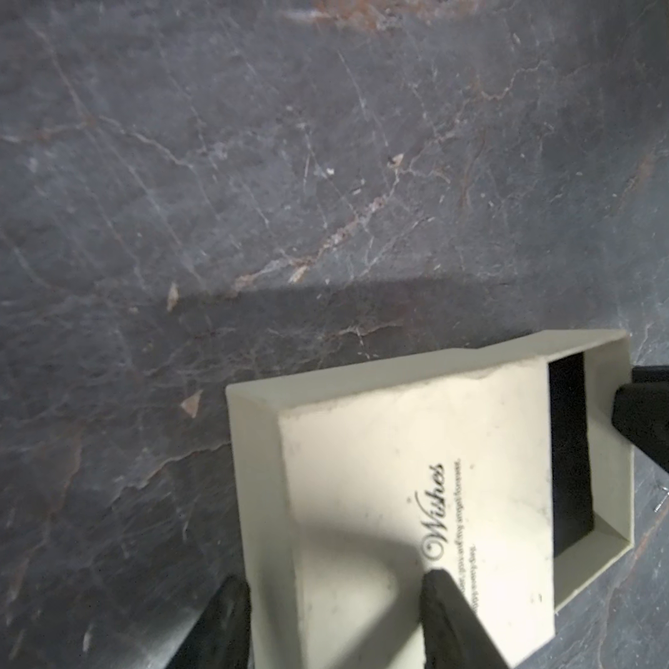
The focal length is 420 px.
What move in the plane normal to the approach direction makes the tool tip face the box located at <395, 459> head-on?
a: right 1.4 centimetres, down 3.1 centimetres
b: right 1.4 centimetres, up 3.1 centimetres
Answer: b: right 1.4 centimetres, up 3.1 centimetres
